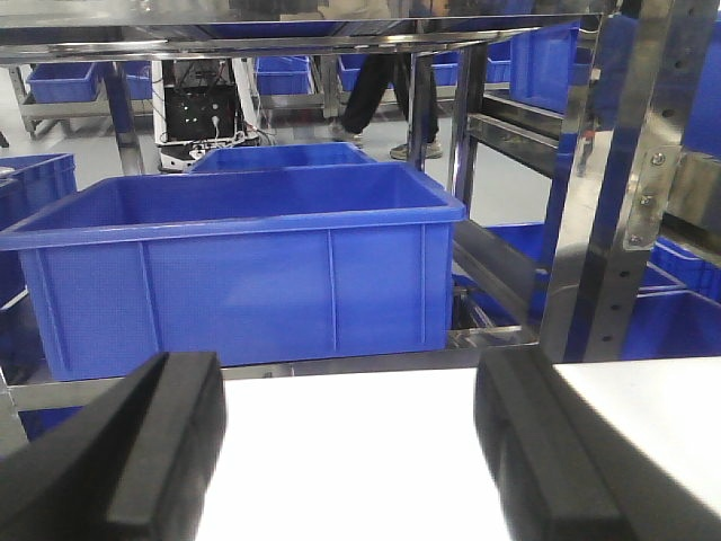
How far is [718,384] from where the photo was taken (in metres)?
0.512

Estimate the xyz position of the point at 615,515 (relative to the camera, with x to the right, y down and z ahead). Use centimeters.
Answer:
(3.4, 3.4, 7.0)

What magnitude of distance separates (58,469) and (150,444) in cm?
1.5

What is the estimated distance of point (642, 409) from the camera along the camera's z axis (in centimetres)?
48.8

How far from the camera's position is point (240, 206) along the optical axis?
876 mm

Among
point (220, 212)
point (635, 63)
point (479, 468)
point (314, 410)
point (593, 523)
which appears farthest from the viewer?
point (220, 212)

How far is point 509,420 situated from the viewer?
0.297ft

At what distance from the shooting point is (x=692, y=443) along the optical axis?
1.488 ft

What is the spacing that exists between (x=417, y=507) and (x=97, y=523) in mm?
371

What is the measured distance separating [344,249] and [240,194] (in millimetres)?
345

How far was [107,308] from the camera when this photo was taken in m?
0.579

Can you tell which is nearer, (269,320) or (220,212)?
(269,320)

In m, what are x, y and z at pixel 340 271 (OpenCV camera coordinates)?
(-0.005, 0.027, 0.589)

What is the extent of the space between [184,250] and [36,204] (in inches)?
23.87

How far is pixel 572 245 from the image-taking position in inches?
24.02

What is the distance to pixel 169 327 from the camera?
58.9cm

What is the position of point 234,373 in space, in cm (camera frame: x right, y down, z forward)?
(-12.1, 13.9, 60.8)

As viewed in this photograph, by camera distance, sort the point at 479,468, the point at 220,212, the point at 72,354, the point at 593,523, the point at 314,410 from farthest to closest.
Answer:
the point at 220,212 → the point at 72,354 → the point at 314,410 → the point at 479,468 → the point at 593,523

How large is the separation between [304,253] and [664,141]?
0.395 m

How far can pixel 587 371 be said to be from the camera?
0.531m

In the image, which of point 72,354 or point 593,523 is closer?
point 593,523

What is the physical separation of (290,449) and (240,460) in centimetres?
4.0

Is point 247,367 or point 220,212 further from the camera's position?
point 220,212
